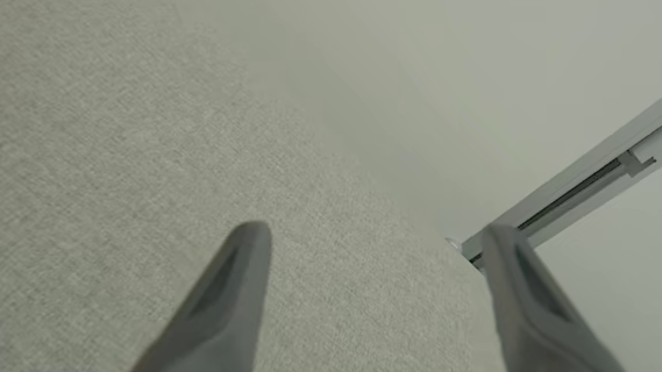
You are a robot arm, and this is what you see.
Prompt: please estimate depth for the surface at (405,12)
Give it in millimetres. Leave out the unit.
Response: 657

Prompt: please estimate depth for the surface at (579,180)
Give it in millimetres. Leave out the unit.
Response: 701

Prompt: please estimate depth for the surface at (84,201)
Give it in millimetres. Leave out the unit.
Response: 230

Prompt: please estimate depth for the surface at (442,94)
Give it in millimetres. Leave out the unit.
Response: 687

